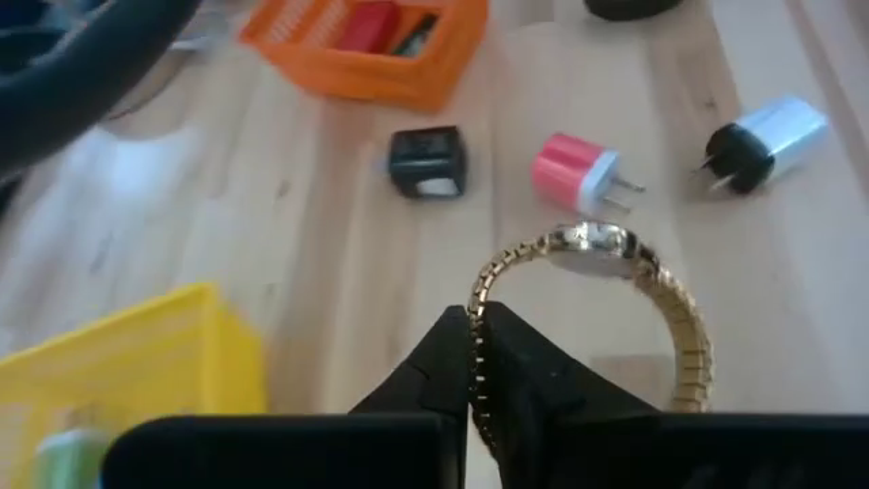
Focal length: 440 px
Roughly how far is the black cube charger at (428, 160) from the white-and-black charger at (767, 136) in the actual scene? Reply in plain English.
As the crow flies, the black cube charger at (428, 160) to the white-and-black charger at (767, 136) is 15.6 cm.
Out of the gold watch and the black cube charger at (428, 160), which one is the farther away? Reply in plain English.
Between the gold watch and the black cube charger at (428, 160), the greater distance from the camera belongs to the black cube charger.
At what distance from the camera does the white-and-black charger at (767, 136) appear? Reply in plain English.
The estimated depth of the white-and-black charger at (767, 136) from the camera is 19.0 cm.
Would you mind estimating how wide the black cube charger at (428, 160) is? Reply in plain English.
Side to side, the width of the black cube charger at (428, 160) is about 4.3 cm.
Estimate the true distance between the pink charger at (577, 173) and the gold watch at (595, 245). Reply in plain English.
Measured in 3D, the distance from the pink charger at (577, 173) to the gold watch is 11.7 cm.
